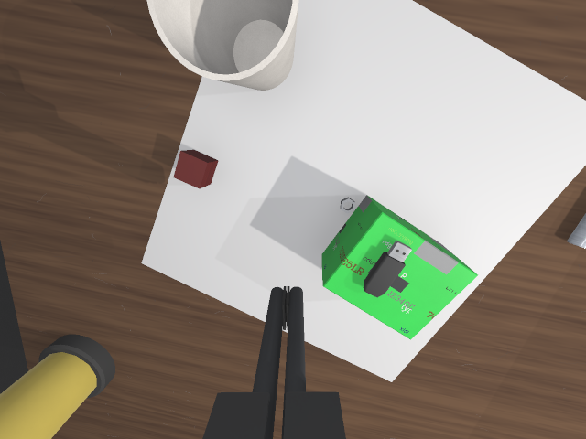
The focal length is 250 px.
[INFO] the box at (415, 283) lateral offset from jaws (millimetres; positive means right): +97
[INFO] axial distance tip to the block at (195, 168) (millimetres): 86
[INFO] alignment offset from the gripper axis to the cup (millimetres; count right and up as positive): [-48, +171]
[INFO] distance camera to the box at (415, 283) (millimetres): 193
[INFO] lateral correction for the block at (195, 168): left
